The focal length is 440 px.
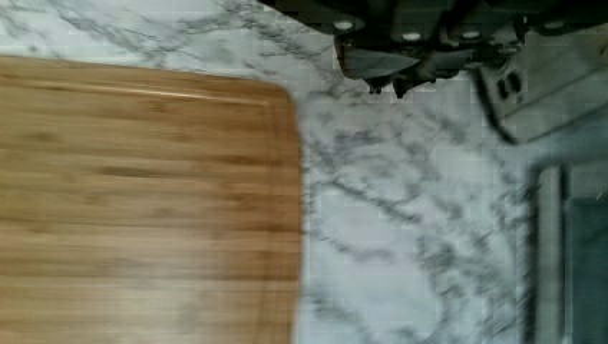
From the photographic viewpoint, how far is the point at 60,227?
0.314m

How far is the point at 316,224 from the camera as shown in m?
0.371

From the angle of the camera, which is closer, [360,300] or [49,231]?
[49,231]

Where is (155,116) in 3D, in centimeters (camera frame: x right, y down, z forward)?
(-12.1, -3.9, 34.4)

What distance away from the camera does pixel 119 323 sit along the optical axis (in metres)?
0.310

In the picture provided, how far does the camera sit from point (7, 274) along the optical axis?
0.301 metres

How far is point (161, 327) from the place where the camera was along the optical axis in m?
0.315

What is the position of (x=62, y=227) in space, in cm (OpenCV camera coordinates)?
(-17.6, 4.2, 31.4)

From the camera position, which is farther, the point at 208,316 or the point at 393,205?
the point at 393,205

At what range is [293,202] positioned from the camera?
352mm

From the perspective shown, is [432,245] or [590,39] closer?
[590,39]

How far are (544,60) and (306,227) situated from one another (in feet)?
0.731

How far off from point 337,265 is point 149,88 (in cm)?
20.8

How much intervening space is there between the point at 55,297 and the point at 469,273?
12.84 inches

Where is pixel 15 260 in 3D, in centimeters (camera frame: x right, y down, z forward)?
(-20.3, 6.4, 30.4)

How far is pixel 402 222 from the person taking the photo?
0.386 m

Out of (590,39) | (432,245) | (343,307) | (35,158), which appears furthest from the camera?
(432,245)

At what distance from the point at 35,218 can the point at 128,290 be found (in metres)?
0.082

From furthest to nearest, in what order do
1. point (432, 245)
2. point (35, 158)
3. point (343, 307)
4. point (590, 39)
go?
point (432, 245)
point (343, 307)
point (35, 158)
point (590, 39)

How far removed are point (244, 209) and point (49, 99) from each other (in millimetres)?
166

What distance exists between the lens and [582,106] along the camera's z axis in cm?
32.0

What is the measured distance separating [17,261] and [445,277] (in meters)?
0.329

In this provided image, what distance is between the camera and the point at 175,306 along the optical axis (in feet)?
1.048
